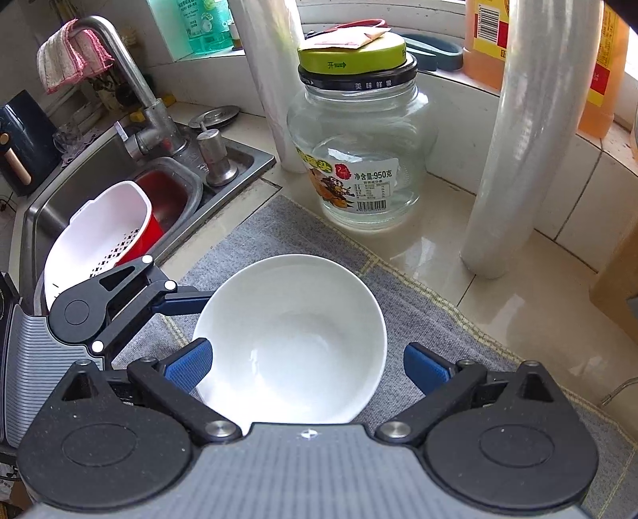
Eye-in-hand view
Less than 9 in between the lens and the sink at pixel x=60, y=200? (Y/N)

N

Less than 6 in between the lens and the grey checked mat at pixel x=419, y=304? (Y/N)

N

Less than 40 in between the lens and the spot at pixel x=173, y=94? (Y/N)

Y

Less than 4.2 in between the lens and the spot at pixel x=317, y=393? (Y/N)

N

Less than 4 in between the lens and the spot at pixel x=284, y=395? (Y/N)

N

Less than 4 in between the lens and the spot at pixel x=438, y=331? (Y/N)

N

